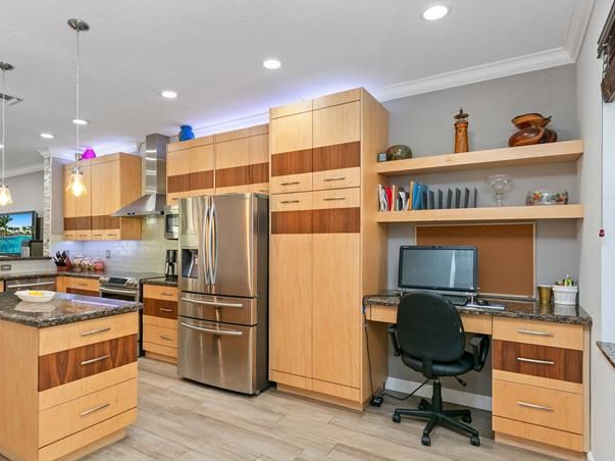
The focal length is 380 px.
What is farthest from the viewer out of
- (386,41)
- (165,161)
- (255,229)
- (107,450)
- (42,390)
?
(165,161)

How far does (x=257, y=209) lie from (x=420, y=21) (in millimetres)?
1874

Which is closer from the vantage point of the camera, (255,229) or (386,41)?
(386,41)

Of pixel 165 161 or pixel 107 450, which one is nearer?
pixel 107 450

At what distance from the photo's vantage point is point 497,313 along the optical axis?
2584mm

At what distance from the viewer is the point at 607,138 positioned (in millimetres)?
2061

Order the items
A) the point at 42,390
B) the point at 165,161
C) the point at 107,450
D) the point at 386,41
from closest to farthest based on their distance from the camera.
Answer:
the point at 42,390 → the point at 107,450 → the point at 386,41 → the point at 165,161

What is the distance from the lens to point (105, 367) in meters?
2.36

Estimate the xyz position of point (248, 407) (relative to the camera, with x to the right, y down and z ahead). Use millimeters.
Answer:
(-501, 1483, 3127)

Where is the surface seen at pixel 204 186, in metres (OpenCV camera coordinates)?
(-1.18, -0.50, 4.32)

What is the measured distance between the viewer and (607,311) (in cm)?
203

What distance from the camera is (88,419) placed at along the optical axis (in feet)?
7.39

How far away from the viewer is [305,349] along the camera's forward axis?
3273 mm

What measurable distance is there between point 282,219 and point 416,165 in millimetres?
1227

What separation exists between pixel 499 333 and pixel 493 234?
3.10 ft

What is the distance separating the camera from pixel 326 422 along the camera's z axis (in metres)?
2.88

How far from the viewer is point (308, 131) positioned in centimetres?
337

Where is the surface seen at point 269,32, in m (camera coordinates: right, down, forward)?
(-0.27, -1.36, 2.67)

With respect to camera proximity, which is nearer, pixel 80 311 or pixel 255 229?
pixel 80 311

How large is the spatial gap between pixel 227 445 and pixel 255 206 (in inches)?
74.9

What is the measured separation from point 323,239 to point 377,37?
1542mm

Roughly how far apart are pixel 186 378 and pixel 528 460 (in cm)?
291

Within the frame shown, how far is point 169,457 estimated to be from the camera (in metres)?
2.34
